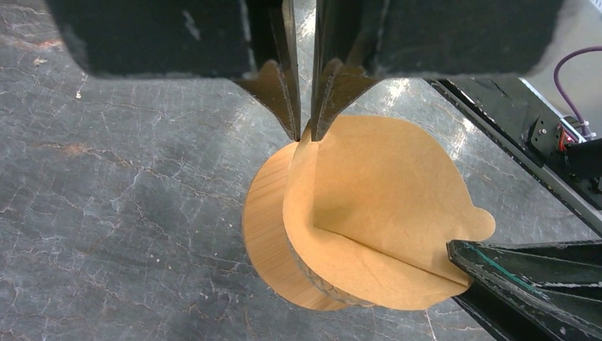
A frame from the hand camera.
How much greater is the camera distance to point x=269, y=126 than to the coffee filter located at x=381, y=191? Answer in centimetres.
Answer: 19.5 cm
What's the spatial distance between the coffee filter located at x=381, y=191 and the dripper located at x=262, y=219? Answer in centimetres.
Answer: 7.7 cm
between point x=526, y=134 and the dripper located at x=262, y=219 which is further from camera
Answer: Point x=526, y=134
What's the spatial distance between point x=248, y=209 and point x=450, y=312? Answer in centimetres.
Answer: 34.7 cm
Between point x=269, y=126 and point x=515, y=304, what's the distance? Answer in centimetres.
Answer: 29.4 cm
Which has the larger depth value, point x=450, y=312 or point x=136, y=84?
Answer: Point x=450, y=312
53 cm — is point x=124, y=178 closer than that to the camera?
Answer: Yes
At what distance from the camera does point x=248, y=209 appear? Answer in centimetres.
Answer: 19.6 cm
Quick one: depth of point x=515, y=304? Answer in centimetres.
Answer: 13.0 cm
